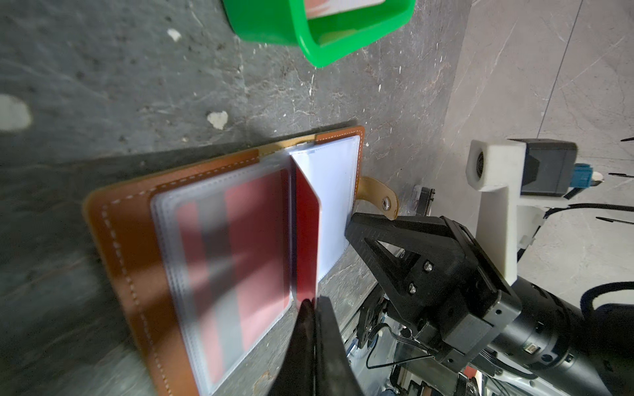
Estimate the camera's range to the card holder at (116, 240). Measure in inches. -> 2.6
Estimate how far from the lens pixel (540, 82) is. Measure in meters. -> 0.466
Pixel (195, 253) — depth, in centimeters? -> 8.2
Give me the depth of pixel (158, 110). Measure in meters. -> 0.071
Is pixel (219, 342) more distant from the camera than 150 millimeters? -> No
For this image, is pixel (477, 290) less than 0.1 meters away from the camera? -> No
